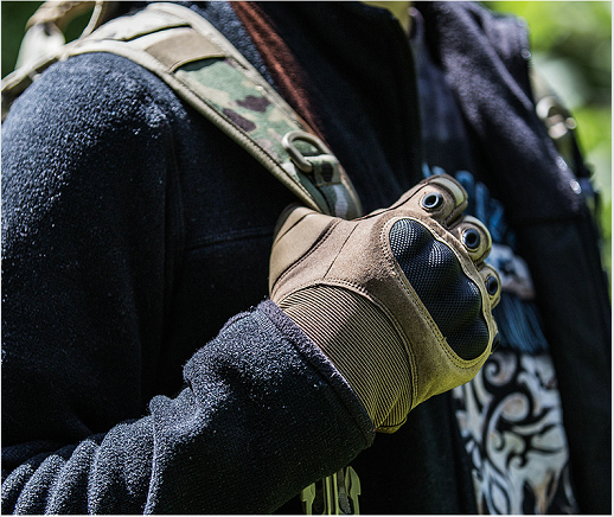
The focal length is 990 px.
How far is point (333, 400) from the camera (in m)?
0.520
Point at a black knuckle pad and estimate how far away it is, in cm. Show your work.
Location: (441, 287)
Edges: (400, 219), (481, 352)
Span in the image = √((481 − 400)² + (352 − 219)²) = 156 px
Real span ≈ 8.6 cm
Depth = focal length × real span ÷ span in the image = 990 × 8.6 ÷ 156 = 54.6 cm
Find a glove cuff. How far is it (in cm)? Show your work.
Location: (358, 349)
Edges: (309, 287), (408, 412)
Span in the image = √((408 − 309)² + (412 − 287)²) = 159 px
Real span ≈ 8.6 cm
Depth = focal length × real span ÷ span in the image = 990 × 8.6 ÷ 159 = 53.5 cm
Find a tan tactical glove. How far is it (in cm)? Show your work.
Location: (392, 294)
Edges: (290, 209), (478, 368)
Span in the image = √((478 − 290)² + (368 − 209)²) = 246 px
Real span ≈ 13.6 cm
Depth = focal length × real span ÷ span in the image = 990 × 13.6 ÷ 246 = 54.7 cm
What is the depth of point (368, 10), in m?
0.692
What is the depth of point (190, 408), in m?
0.531
